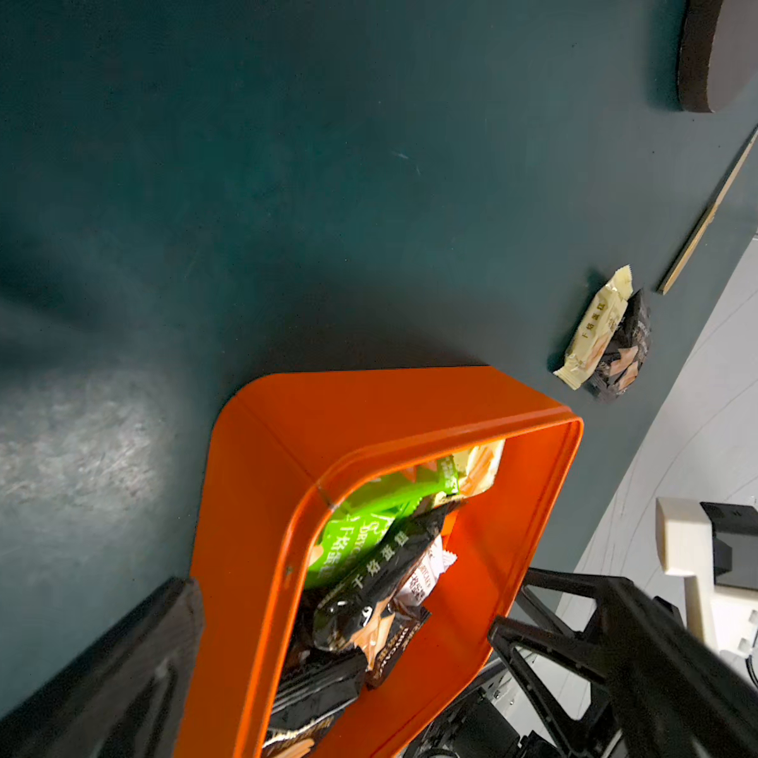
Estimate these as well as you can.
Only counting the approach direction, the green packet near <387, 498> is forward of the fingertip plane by 2.4 inches.
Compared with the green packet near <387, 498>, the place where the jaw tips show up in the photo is lower.
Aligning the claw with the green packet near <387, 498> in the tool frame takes 0.2 inches left and 1.1 inches down.
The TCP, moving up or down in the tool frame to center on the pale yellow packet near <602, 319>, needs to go 0.9 inches down.
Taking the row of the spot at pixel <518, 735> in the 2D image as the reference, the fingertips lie above it.
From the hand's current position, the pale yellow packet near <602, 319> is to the right.
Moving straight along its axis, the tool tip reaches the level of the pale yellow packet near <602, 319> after 9.1 inches.
